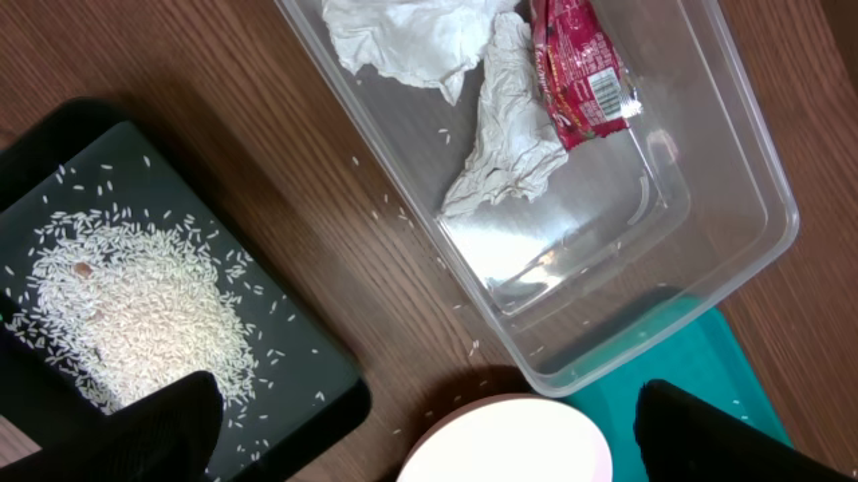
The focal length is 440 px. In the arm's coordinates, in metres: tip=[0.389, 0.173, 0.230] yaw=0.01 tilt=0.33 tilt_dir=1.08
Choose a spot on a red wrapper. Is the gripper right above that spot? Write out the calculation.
Red wrapper: at (579, 64)
Spot straight below the gripper: (378, 234)
Offset right in the picture ≈ 0.129 m
Offset up in the picture ≈ 0.116 m
Picture right, in the arm's axes = (cos(yaw), sin(yaw)) = (cos(0.01), sin(0.01)) = (1.000, 0.010)
Picture up, in the arm's axes = (-sin(yaw), cos(yaw)) = (-0.010, 1.000)
Move = offset right · picture right + offset up · picture up = 0.129 · (1.000, 0.010) + 0.116 · (-0.010, 1.000) = (0.128, 0.117) m
New position = tip + move = (0.389, 0.173) + (0.128, 0.117) = (0.517, 0.290) m
Length of the move = √(0.128² + 0.117²) = 0.173 m
Lined up (within 0.02 m)? 0.173 ≥ 0.02, so no
